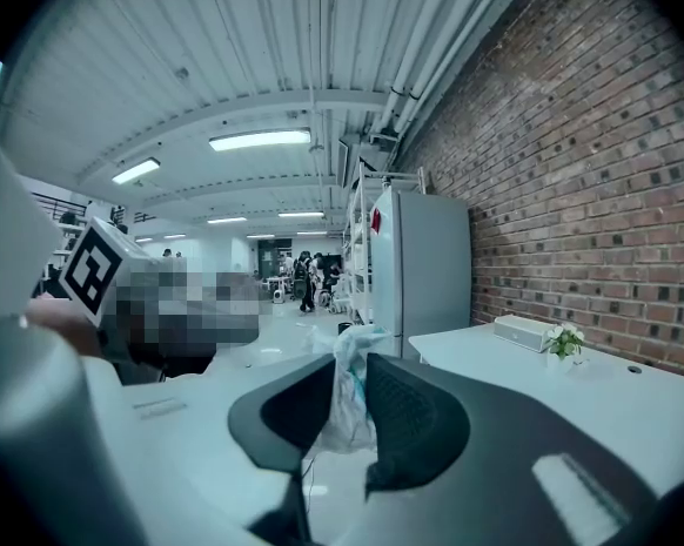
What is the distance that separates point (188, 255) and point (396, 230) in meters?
4.996

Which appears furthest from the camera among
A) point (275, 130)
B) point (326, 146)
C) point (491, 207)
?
point (326, 146)

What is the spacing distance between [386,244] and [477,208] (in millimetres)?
650

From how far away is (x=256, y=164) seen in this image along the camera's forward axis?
2699 millimetres

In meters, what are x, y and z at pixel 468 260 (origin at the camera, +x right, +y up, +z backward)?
(0.776, 0.077, -0.941)

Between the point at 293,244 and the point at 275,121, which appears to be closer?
the point at 275,121

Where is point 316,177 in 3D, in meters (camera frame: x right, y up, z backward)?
(-0.520, 1.889, -3.264)

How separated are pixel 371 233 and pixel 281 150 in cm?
228.3

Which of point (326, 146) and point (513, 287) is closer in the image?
point (513, 287)

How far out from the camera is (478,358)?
1.573ft

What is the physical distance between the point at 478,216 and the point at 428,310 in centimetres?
67.8

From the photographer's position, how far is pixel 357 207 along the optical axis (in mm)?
2068

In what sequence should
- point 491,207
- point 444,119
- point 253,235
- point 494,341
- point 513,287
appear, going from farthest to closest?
point 253,235, point 444,119, point 491,207, point 513,287, point 494,341

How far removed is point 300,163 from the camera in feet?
9.196

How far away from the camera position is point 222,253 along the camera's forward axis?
380.8 centimetres

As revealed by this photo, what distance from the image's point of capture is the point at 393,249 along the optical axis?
0.903 meters

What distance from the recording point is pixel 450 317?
37.22 inches

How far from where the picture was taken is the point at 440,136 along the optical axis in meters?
1.148

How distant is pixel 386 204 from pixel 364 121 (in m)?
1.703

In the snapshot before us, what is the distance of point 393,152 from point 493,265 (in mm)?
1809

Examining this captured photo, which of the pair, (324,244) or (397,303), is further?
(324,244)

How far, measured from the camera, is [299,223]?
3999 mm

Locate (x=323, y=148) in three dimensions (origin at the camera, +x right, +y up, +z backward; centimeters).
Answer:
(-23.4, 147.4, -184.2)
